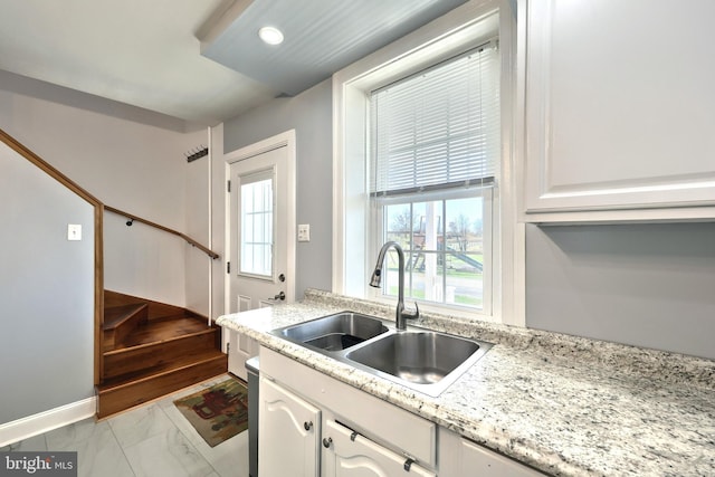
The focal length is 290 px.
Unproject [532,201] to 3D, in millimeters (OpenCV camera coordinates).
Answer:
(506, -107, 831)

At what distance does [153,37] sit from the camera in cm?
167

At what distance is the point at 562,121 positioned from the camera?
782 mm

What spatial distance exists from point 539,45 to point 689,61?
0.32 metres

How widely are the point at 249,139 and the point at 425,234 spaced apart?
70.9 inches

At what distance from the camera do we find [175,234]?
3354 millimetres

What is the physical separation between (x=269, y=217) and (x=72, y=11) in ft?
5.00

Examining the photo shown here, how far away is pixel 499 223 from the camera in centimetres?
132

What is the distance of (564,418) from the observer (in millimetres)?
650

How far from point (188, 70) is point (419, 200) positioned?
1846mm

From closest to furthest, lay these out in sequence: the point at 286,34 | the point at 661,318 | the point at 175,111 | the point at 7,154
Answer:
the point at 661,318, the point at 286,34, the point at 7,154, the point at 175,111

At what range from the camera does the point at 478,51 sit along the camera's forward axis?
135cm

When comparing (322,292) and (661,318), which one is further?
(322,292)

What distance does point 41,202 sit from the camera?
6.18 feet

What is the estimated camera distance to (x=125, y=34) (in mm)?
1637

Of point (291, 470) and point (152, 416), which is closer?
point (291, 470)

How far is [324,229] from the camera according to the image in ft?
6.20

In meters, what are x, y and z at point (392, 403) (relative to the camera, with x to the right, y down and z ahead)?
(0.10, 0.45, 0.78)

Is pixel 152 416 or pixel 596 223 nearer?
pixel 596 223

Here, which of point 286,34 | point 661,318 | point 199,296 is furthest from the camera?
point 199,296

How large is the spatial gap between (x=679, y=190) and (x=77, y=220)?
2994 millimetres

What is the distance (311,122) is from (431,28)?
93 centimetres

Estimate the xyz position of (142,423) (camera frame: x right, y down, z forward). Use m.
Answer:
(-1.45, 1.25, 1.94)
